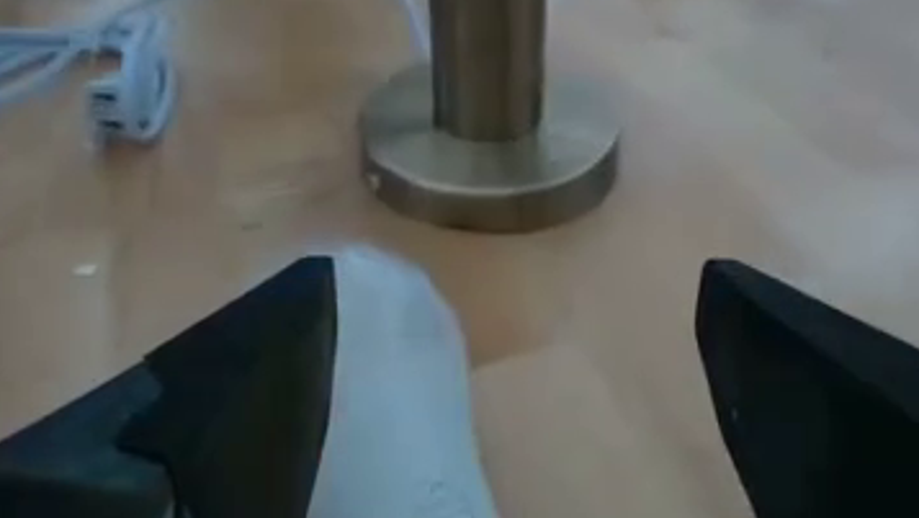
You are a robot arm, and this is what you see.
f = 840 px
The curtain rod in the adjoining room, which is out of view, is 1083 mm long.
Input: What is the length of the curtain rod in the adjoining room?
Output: The curtain rod in the adjoining room is 1083 mm long.
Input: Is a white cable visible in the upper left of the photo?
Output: Yes, a white cable is visible in the upper left of the photo.
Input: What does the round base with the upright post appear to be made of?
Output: The round base appears to be made of metal.
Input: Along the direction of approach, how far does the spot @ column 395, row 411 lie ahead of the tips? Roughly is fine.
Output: about 5 centimetres
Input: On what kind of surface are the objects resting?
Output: The objects are resting on a light brown surface that appears to be wooden.
